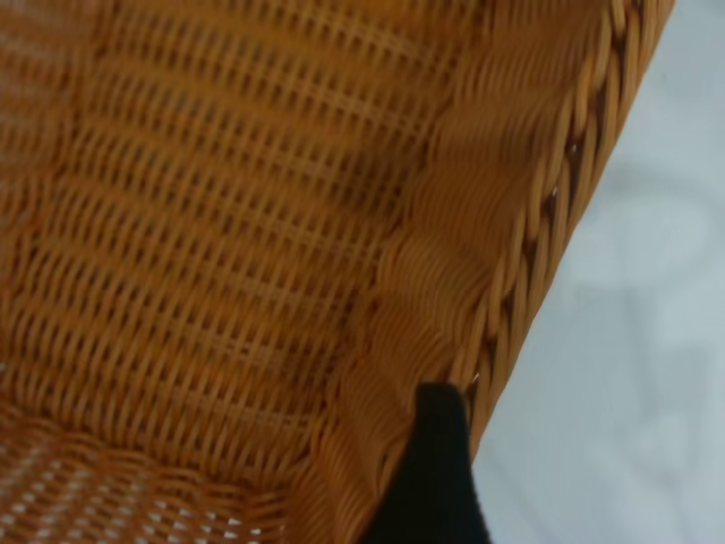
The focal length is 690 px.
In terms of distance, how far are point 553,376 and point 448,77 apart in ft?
0.477

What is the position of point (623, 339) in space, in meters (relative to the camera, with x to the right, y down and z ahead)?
(0.117, 0.027, 0.323)

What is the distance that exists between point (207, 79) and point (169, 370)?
129mm

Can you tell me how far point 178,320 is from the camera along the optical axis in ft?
1.019

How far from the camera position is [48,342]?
31.1cm

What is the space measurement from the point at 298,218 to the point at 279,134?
0.037 m

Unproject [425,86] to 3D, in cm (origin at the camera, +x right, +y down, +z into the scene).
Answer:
(2.3, -8.1, 29.1)

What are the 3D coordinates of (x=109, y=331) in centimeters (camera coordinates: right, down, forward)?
(-11.7, 2.3, 31.2)

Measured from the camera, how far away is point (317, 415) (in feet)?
1.012

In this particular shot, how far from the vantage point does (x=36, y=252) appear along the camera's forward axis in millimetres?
312

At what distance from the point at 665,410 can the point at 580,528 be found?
2.77 inches

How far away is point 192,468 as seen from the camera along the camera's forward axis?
31.2 centimetres

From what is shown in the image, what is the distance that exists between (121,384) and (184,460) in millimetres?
44

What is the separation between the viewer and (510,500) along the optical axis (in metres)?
0.338

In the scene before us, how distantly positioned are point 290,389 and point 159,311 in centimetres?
6.8

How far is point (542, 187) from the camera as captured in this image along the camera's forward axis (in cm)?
17.4

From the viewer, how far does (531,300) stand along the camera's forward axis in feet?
0.579

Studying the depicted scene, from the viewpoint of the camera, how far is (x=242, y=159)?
11.81 inches
